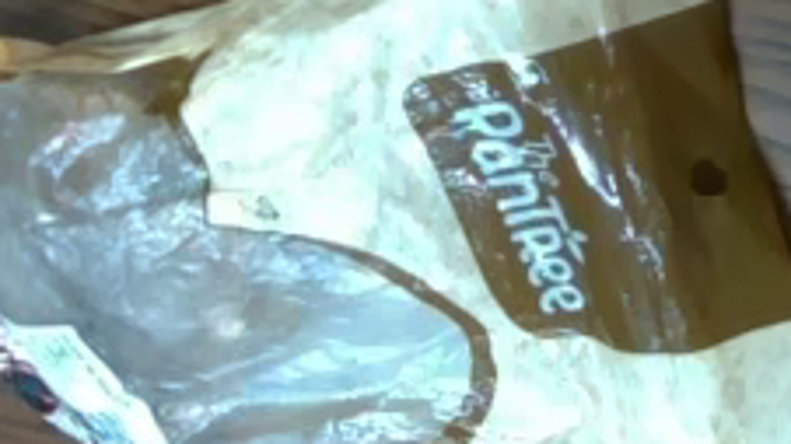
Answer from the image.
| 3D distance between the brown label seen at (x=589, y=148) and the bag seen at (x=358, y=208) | 5.0 cm. |
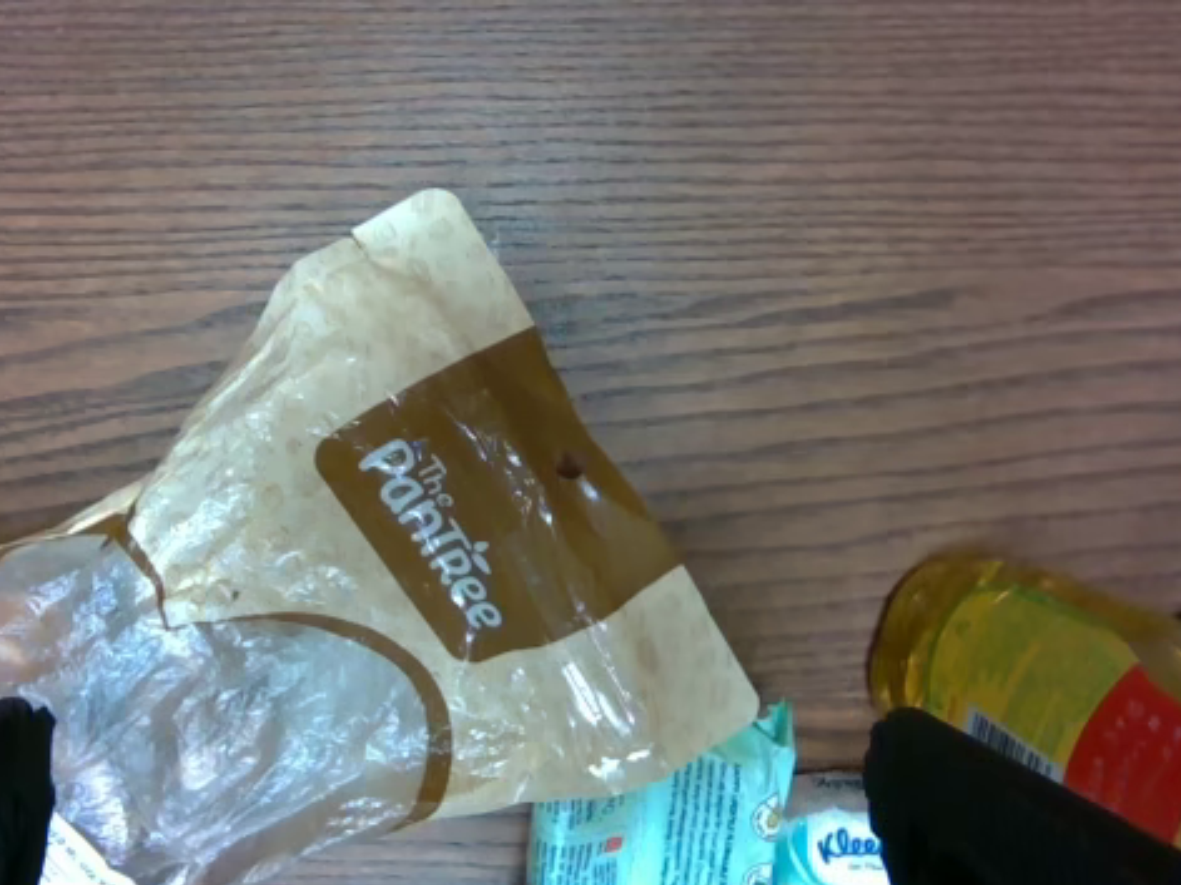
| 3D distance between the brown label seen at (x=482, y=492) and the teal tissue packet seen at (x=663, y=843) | 11.1 cm. |
